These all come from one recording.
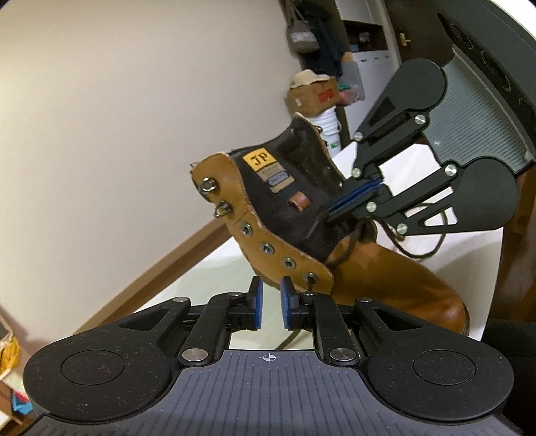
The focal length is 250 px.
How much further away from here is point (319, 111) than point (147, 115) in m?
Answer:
0.61 meters
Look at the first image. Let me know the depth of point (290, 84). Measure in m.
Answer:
2.04 meters
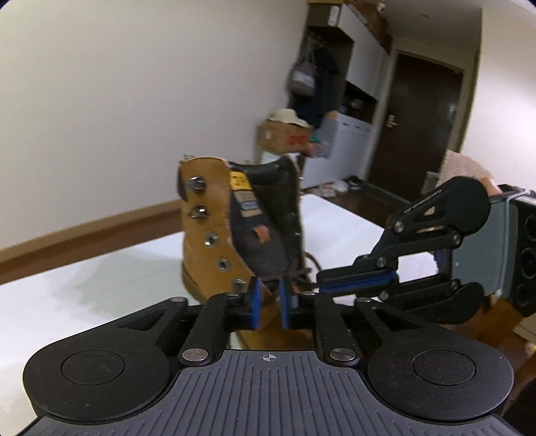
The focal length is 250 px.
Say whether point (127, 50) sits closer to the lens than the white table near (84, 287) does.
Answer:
no
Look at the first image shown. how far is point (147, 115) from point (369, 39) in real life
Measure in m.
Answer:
2.91 meters
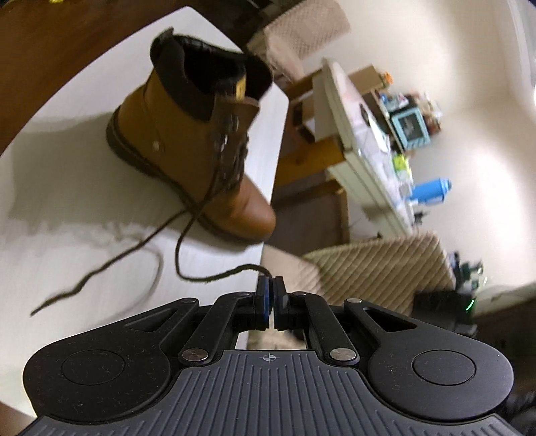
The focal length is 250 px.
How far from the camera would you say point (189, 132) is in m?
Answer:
0.21 meters
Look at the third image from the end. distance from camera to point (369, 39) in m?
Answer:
2.44 meters
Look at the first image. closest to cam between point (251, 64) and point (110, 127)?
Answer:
point (110, 127)
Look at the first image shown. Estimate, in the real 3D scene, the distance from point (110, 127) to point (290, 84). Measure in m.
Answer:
1.57 meters
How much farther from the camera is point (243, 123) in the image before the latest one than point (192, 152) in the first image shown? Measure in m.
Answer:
0.32 meters
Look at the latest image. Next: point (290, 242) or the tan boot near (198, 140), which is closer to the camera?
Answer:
the tan boot near (198, 140)
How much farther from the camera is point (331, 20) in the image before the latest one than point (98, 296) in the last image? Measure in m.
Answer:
1.46 meters
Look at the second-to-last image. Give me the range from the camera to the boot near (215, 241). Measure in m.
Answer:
0.17 meters
